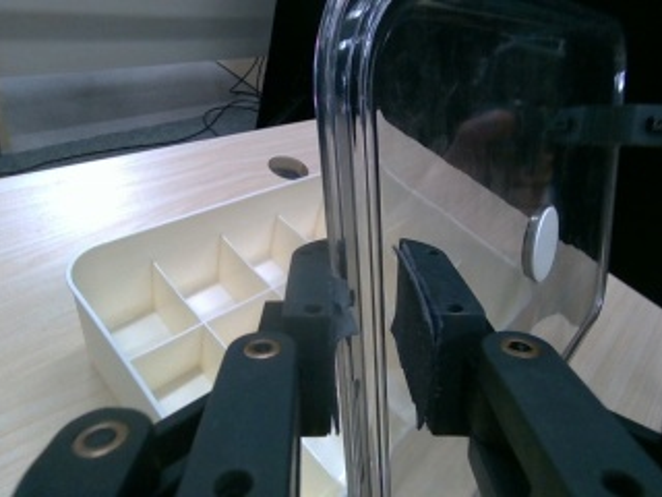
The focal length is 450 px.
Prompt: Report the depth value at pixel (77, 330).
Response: about 307 millimeters

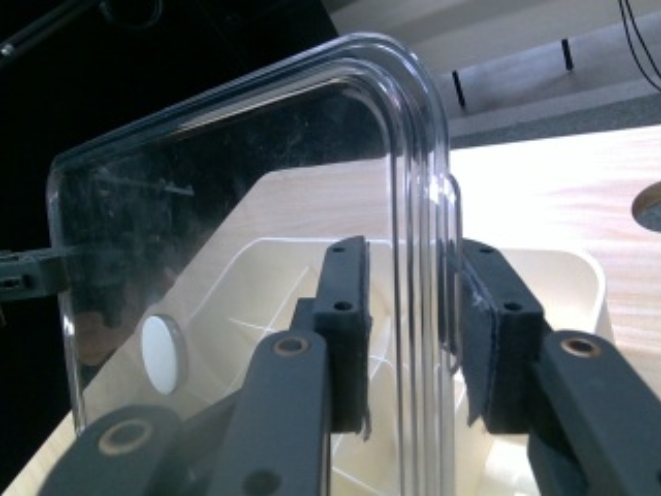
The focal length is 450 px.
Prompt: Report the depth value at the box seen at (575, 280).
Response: about 208 millimeters

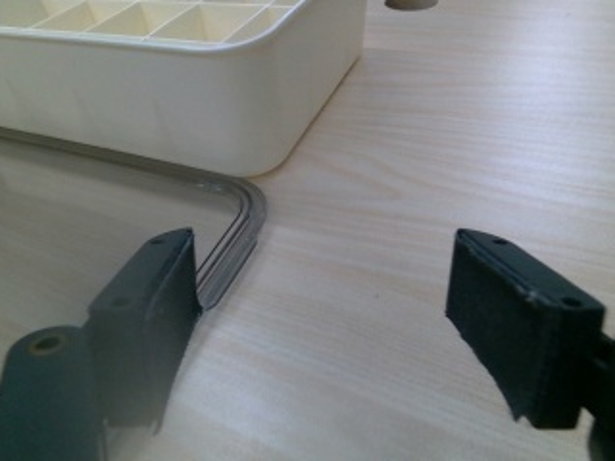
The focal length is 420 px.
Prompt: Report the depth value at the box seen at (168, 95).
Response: about 197 millimeters

